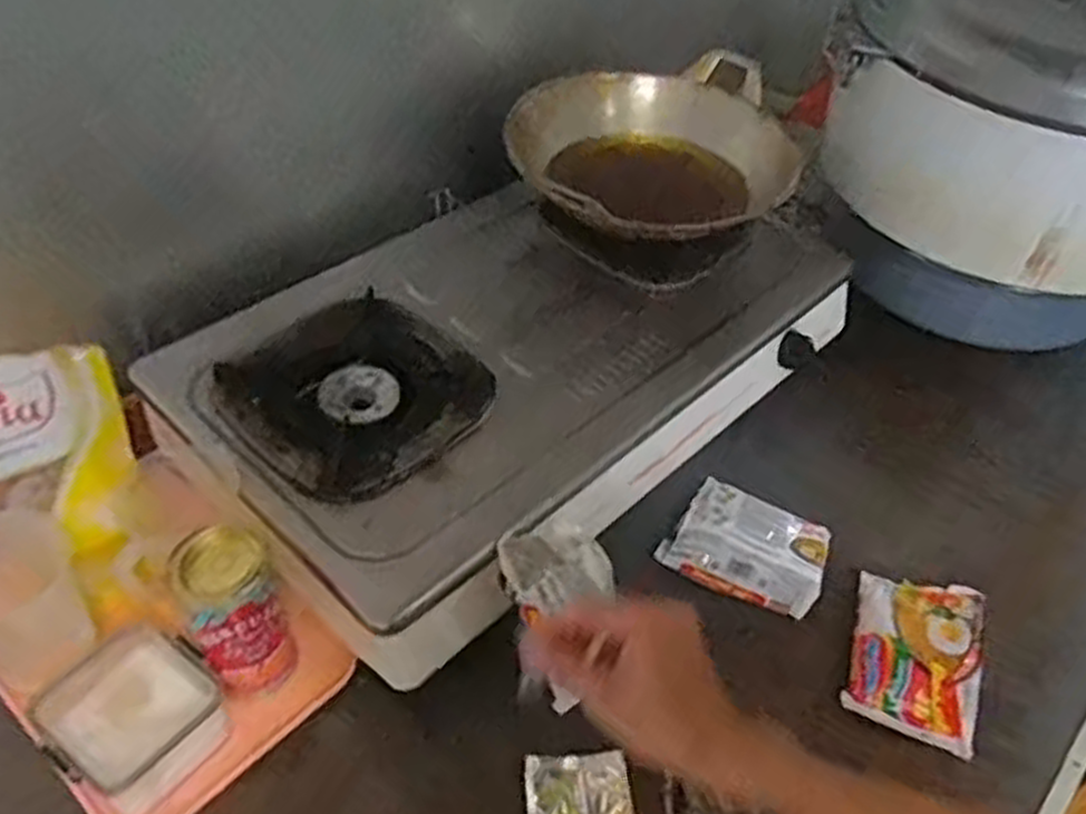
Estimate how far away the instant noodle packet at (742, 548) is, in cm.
83.6
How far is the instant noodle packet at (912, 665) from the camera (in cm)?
77.2
